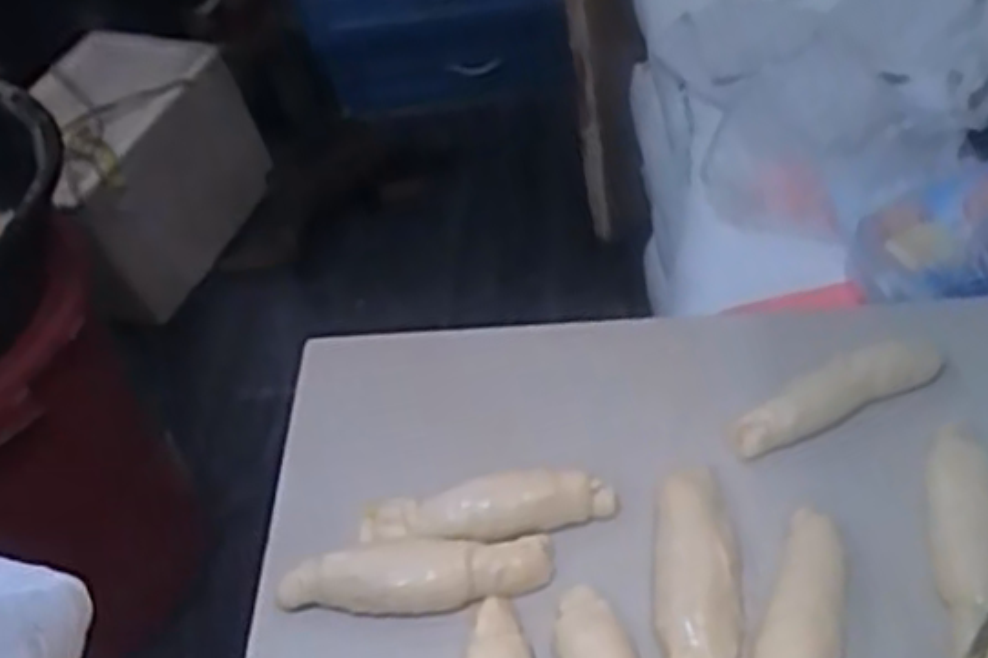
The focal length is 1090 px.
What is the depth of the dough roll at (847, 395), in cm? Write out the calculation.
Opposite edges: (733, 438), (936, 347)
Physical size ≈ 10.5 cm
Size in the image = √((936 - 733)² + (438 - 347)²) = 222 px
Distance = focal length · physical size / size in the image = 1090 · 10.5 / 222 = 51.6 cm
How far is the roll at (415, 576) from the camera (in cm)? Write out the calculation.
Opposite edges: (280, 581), (552, 572)
Physical size ≈ 11.8 cm
Size in the image = √((552 - 280)² + (581 - 572)²) = 272 px
Distance = focal length · physical size / size in the image = 1090 · 11.8 / 272 = 47.3 cm
